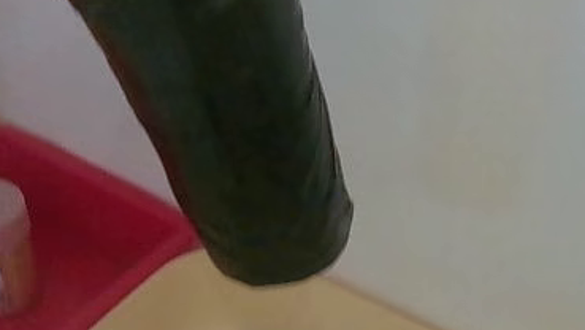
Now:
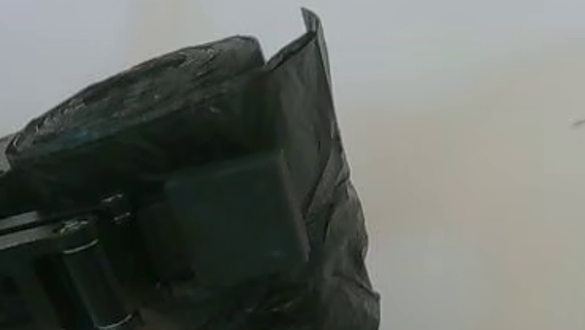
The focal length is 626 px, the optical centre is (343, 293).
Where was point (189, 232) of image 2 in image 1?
moved
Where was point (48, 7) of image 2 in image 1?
out of view
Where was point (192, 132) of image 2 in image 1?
moved
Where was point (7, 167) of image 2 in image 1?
moved
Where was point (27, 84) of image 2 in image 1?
out of view
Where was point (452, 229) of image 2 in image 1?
out of view
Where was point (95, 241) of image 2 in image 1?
moved
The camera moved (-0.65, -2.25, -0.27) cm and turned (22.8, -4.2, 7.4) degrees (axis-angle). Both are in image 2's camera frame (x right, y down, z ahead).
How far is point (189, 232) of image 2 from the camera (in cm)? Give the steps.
In image 1: it moved, so can't triangulate
Depth by eye ≈ 10.9 cm
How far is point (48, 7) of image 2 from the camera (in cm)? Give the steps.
In image 1: out of view, so can't triangulate
Depth by eye ≈ 35.0 cm
